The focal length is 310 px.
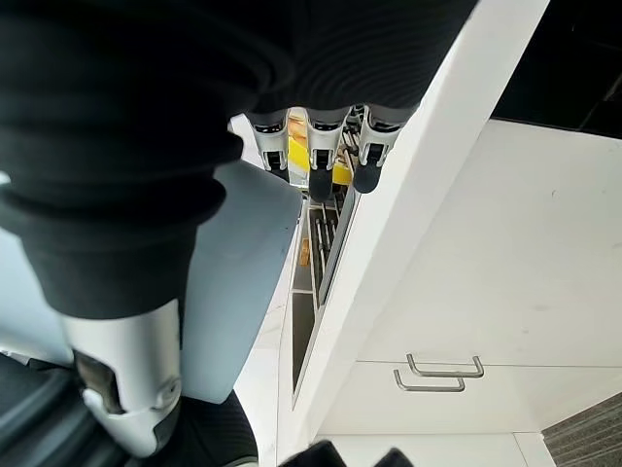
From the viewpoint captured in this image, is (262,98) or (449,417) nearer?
(262,98)

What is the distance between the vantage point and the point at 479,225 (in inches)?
12.46

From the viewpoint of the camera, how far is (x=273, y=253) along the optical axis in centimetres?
9.1

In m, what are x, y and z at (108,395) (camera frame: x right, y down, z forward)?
(-0.041, 0.032, 0.067)

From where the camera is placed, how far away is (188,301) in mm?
84

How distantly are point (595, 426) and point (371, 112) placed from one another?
3.581ft

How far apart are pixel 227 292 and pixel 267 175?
0.128ft

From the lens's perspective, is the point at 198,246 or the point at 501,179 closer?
the point at 198,246

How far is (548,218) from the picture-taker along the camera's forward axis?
315 millimetres

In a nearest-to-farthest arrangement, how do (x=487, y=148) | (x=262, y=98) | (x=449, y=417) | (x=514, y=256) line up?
(x=262, y=98), (x=487, y=148), (x=514, y=256), (x=449, y=417)

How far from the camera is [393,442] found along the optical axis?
32.93 inches

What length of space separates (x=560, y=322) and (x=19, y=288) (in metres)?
0.62

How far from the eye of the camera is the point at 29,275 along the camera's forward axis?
7.9 cm

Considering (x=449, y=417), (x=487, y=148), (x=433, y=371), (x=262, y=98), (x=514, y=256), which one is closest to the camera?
(x=262, y=98)

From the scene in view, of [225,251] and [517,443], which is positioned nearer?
[225,251]

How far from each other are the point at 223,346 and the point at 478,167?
10.75 inches

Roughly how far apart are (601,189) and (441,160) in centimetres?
20.4

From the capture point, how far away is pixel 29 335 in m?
0.08

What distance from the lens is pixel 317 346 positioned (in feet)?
1.59

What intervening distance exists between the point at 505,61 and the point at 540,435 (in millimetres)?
1150

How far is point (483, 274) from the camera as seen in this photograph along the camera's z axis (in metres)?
0.37

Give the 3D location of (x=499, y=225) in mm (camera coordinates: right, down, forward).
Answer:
(210, -27, 318)

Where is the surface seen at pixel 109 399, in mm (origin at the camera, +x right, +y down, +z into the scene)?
(-41, 33, 68)
